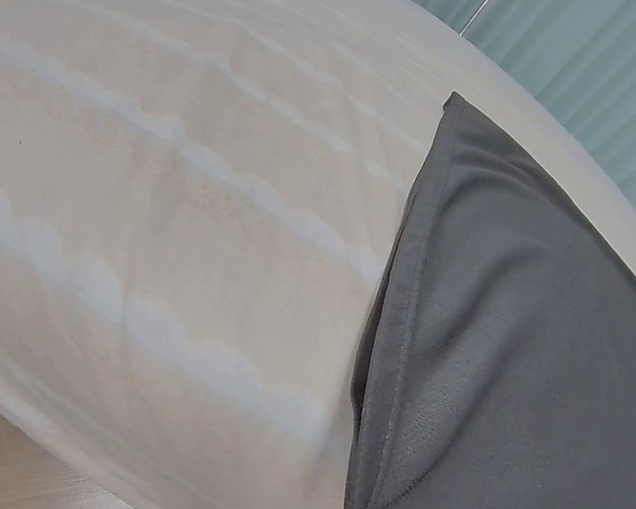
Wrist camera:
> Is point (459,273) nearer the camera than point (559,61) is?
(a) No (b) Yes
(b) Yes
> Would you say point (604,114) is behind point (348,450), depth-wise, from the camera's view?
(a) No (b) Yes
(b) Yes
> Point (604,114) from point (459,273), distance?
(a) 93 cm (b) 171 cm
(b) 171 cm
